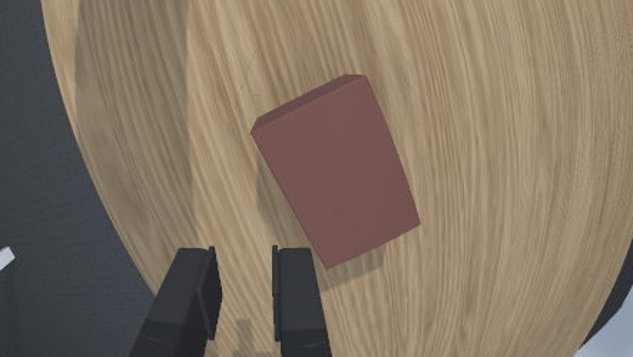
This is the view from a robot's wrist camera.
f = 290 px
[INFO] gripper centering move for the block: right by 3.8cm; up by 1.6cm
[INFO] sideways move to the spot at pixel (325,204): right by 3.3cm
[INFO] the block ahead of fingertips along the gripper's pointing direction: 5.1cm
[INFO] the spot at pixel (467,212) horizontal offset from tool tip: right by 15.4cm
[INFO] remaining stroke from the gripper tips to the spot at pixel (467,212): 9.0cm
